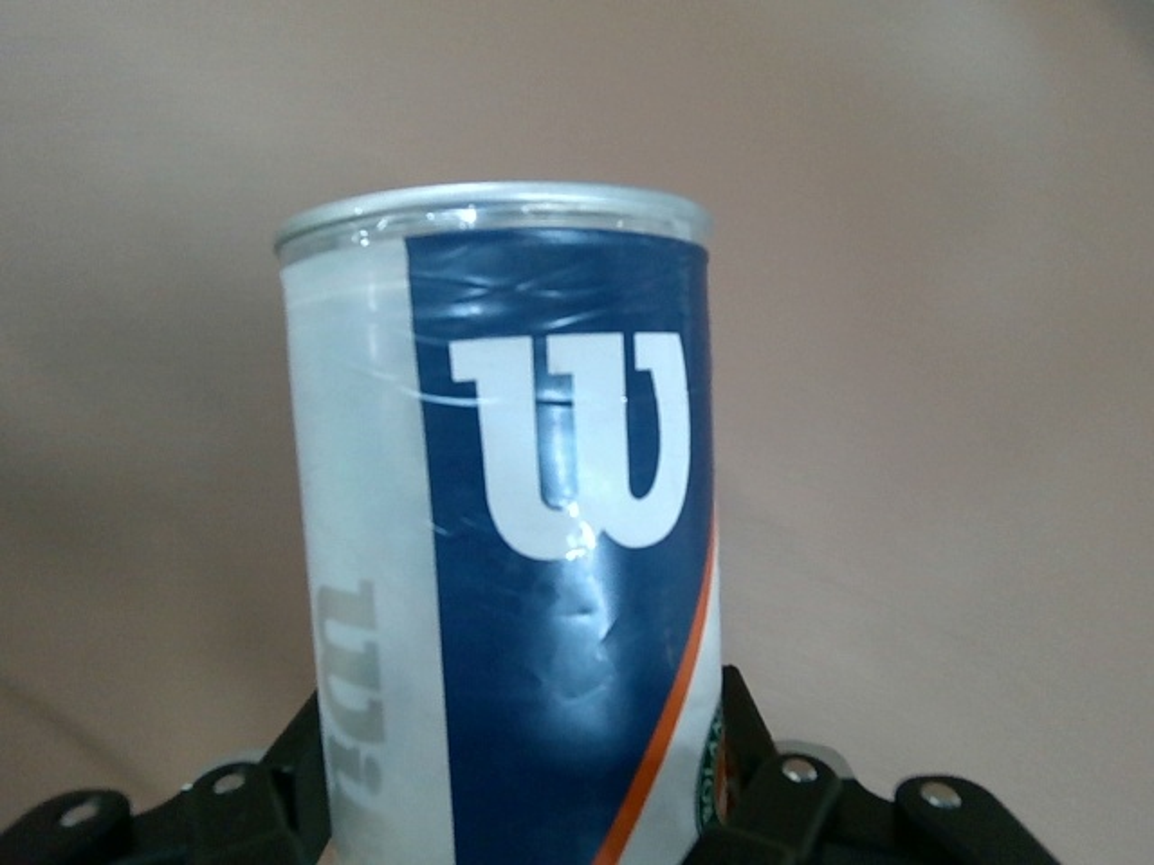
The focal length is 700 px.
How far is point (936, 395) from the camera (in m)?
0.261
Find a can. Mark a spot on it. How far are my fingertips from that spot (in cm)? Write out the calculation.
Where the fingertips would meet: pixel (535, 689), depth ~ 16.4 cm
Can: pixel (498, 341), depth ~ 10.2 cm
Forward = object depth - fingertip depth = 10.2 - 16.4 = -6.2 cm
Right of the fingertips ~ -0.1 cm
Down from the fingertips ~ -7.3 cm
Straight-line distance = sqrt(forward**2 + right**2 + down**2) = sqrt((-6.2)**2 + (-0.1)**2 + (-7.3)**2) = 9.6 cm
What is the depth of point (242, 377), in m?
0.230
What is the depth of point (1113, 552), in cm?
27.1
